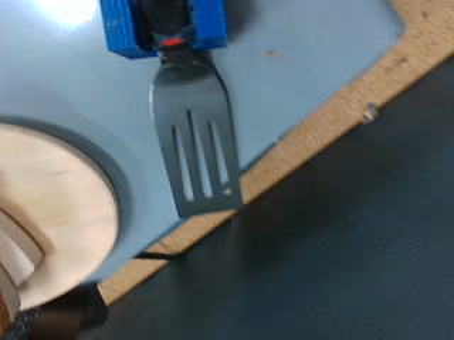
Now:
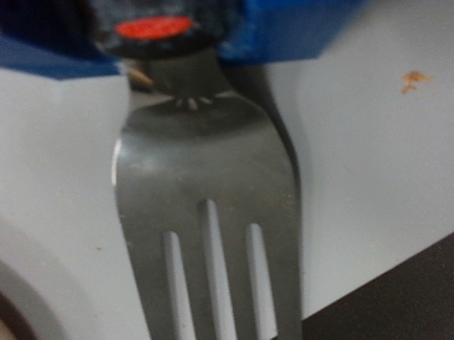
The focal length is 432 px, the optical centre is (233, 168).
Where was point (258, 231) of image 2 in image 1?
[214, 124]
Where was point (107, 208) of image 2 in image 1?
[147, 117]
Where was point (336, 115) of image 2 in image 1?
[243, 70]
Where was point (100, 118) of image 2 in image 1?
[144, 76]
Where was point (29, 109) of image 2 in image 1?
[114, 74]
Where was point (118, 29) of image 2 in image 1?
[161, 42]
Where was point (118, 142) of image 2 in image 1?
[152, 85]
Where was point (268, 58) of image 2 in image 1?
[210, 48]
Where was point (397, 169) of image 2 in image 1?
[271, 92]
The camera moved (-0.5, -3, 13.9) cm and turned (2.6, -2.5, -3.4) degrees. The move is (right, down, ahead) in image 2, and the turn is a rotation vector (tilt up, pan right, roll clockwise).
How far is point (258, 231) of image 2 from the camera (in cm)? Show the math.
Same point in image 1: (214, 124)
Lens distortion: small
With the camera's turn undone = (214, 124) rotated by (-2.6, 2.5, 3.4) degrees = (235, 143)
Disparity in y = 143 − 231 = -88 px
Pixels from centre = 143 − 168 = -25 px
Depth = (focal length × move down − pixels from centre × move ahead) / disparity = (432 × (-3) − (-25) × 13.9) / (-88) = (-1296 − (-347.5)) / (-88) = -948.5 / (-88) = 10.8 cm
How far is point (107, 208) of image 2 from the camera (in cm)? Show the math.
Same point in image 1: (147, 117)
Lens distortion: small
With the camera's turn undone = (147, 117) rotated by (-2.6, 2.5, 3.4) degrees = (169, 133)
Disparity in y = 133 − 208 = -75 px
Pixels from centre = 133 − 168 = -35 px
Depth = (focal length × move down − pixels from centre × move ahead) / disparity = (432 × (-3) − (-35) × 13.9) / (-75) = (-1296 − (-486.5)) / (-75) = -809.5 / (-75) = 10.8 cm
